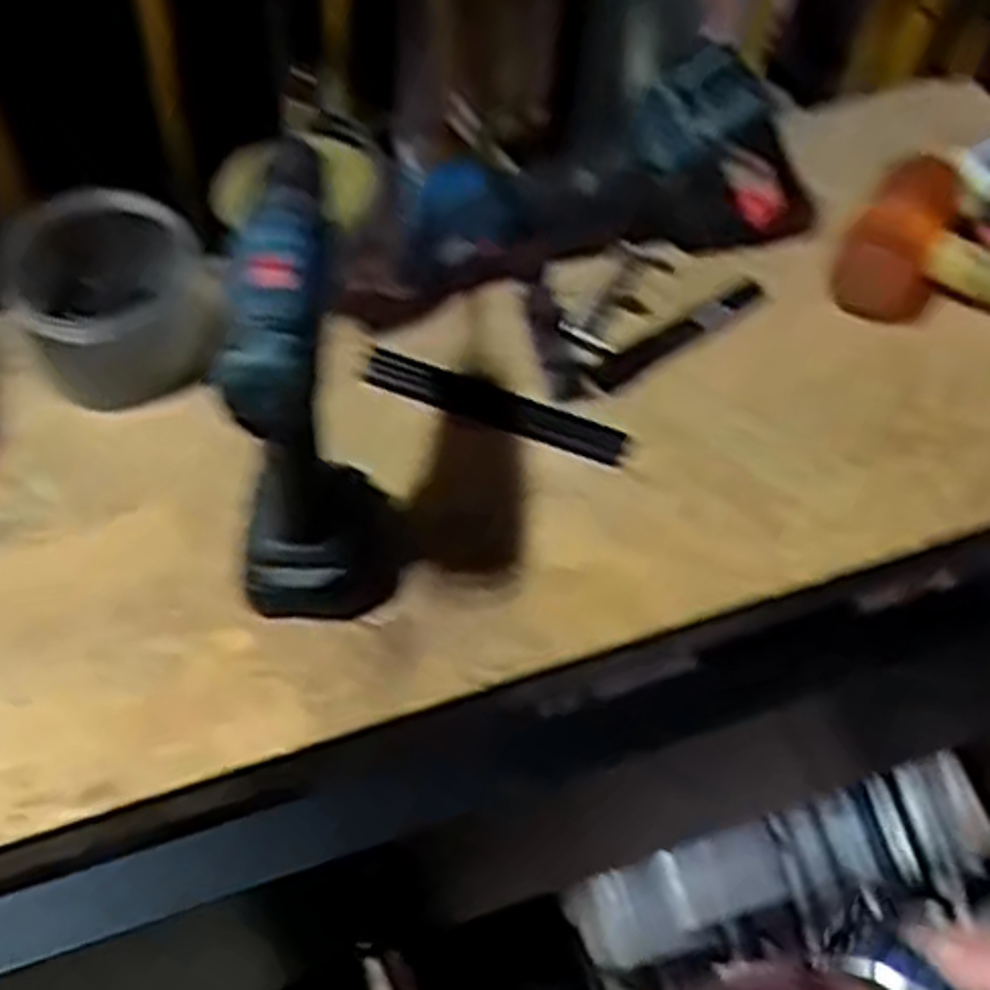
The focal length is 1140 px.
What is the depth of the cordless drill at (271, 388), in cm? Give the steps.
Edges: (277, 144), (349, 620)
Physical span ~ 24.7 cm
Span in the image = sqrt((349 - 277)**2 + (620 - 144)**2) = 481 px
Distance = focal length * physical span / span in the image = 1140 * 24.7 / 481 = 58.5 cm
